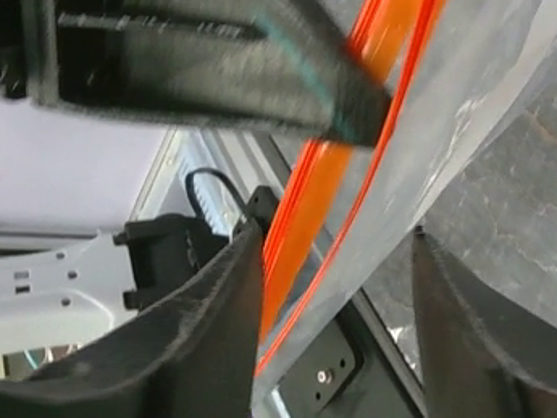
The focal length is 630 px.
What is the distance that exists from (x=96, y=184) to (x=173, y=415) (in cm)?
75.9

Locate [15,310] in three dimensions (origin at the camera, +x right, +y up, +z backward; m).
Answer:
(-0.158, -0.060, -0.404)

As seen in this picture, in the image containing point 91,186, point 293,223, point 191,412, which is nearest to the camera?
point 191,412

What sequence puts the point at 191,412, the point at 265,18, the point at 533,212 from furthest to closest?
the point at 533,212 → the point at 265,18 → the point at 191,412

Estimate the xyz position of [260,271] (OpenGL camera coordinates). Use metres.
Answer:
(-0.003, -0.013, -0.135)

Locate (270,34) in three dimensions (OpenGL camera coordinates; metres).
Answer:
(-0.002, 0.040, -0.144)

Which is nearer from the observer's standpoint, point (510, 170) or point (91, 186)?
point (510, 170)

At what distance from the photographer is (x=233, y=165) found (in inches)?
25.26

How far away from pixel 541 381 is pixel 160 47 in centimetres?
12.5

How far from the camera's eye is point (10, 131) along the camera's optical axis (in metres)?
0.700

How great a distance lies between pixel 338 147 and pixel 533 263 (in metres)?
0.241

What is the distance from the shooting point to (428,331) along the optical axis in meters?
0.114

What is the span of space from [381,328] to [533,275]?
134 millimetres

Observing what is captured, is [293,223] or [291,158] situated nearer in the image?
[293,223]

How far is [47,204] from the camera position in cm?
79.0

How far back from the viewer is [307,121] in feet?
0.488

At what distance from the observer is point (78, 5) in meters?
0.153

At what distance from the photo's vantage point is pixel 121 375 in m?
0.074

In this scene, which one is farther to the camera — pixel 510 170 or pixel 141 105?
pixel 510 170

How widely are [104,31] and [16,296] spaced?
289mm

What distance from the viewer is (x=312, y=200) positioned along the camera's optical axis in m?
0.163

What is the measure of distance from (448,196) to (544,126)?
0.082m

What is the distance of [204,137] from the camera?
699 millimetres
